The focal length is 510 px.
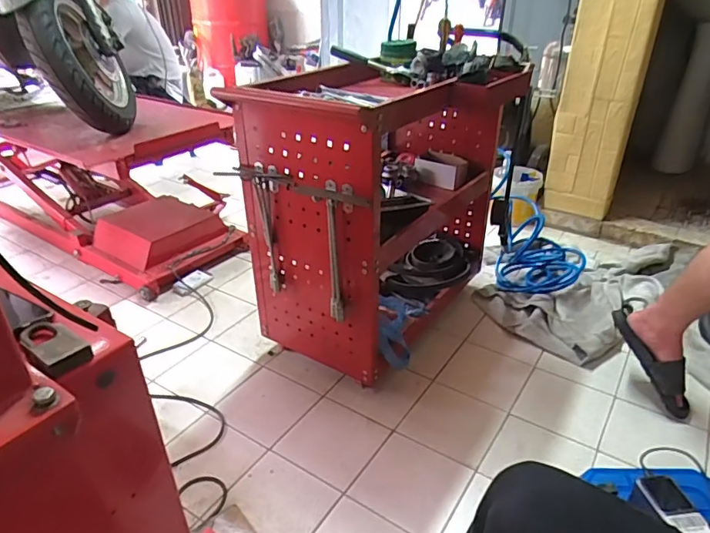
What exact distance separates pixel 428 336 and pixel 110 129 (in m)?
1.19

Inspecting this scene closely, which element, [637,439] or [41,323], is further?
[637,439]

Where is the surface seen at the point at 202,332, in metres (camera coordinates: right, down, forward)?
(-0.466, 0.202, 1.563)

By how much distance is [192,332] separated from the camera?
156.3 cm

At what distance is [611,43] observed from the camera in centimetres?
205.4

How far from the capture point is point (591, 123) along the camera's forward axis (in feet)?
6.99

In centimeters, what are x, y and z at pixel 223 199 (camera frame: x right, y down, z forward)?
(-58.1, -29.5, 225.6)

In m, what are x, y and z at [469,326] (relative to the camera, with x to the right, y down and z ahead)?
(0.351, 0.183, 1.566)

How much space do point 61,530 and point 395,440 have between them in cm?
66.7

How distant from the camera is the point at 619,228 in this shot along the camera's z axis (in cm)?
219.1

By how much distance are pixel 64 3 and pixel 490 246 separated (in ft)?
5.59

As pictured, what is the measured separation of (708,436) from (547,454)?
402mm

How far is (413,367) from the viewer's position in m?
1.39

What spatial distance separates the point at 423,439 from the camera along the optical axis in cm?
118.3

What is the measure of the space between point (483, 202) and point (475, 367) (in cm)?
54.9

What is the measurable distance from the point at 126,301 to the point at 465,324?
1.09m

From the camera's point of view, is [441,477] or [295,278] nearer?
[441,477]

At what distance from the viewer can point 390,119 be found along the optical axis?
3.107 ft

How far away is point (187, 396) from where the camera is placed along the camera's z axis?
130.0 centimetres

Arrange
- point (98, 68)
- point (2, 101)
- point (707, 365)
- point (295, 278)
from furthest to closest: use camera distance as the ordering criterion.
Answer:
point (2, 101), point (98, 68), point (707, 365), point (295, 278)

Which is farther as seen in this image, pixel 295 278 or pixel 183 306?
pixel 183 306

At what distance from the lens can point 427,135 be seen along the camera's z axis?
1.67 metres

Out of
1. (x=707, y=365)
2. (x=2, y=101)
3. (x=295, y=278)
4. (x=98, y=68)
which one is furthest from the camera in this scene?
(x=2, y=101)
